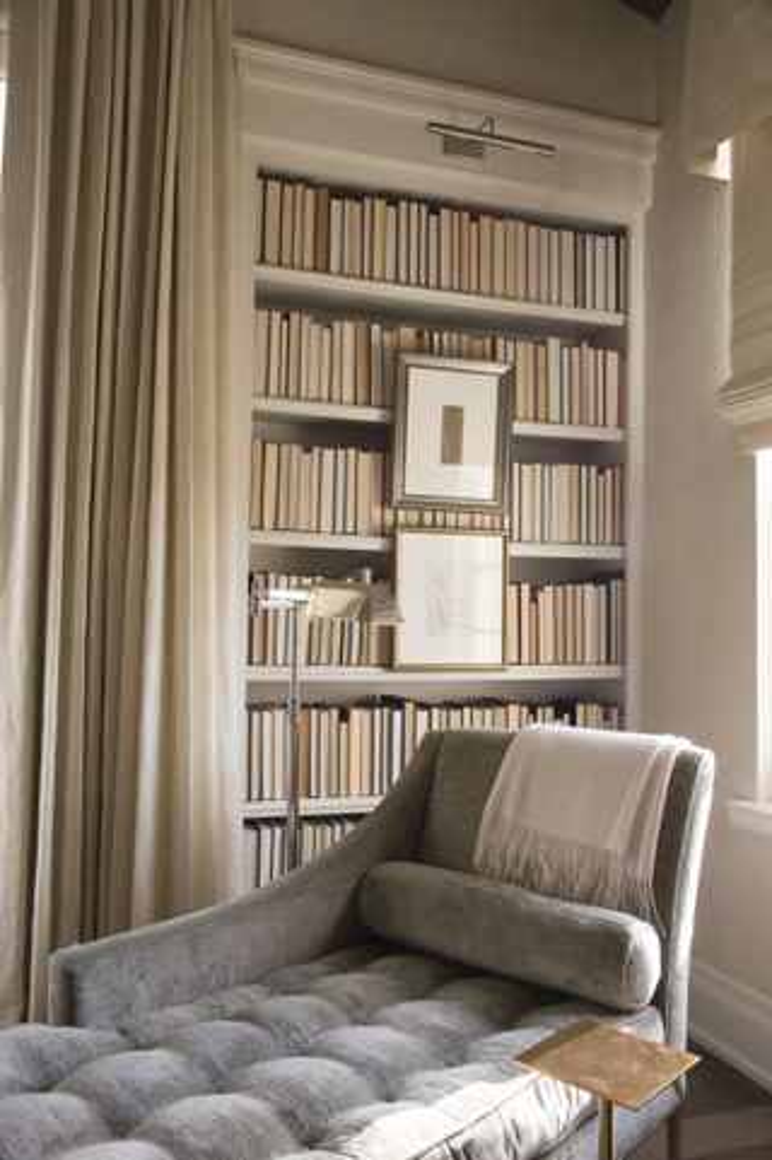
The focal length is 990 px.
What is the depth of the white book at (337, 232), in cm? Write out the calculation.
Opposite edges: (337, 198), (335, 274)
Real size ≈ 21.2 cm
Size in the image = √((337 - 335)² + (274 - 198)²) = 76 px
Distance = focal length × real size / size in the image = 990 × 21.2 / 76 = 276.2 cm
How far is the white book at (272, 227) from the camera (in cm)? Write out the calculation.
Opposite edges: (272, 178), (270, 265)
Real size ≈ 23.6 cm
Size in the image = √((272 - 270)² + (265 - 178)²) = 87 px
Distance = focal length × real size / size in the image = 990 × 23.6 / 87 = 268.6 cm
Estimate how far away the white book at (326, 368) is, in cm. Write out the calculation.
Opposite edges: (326, 325), (324, 402)
Real size ≈ 21.3 cm
Size in the image = √((326 - 324)² + (402 - 325)²) = 77 px
Distance = focal length × real size / size in the image = 990 × 21.3 / 77 = 273.9 cm
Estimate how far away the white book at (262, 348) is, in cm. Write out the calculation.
Opposite edges: (261, 309), (259, 396)
Real size ≈ 23.6 cm
Size in the image = √((261 - 259)² + (396 - 309)²) = 87 px
Distance = focal length × real size / size in the image = 990 × 23.6 / 87 = 268.6 cm
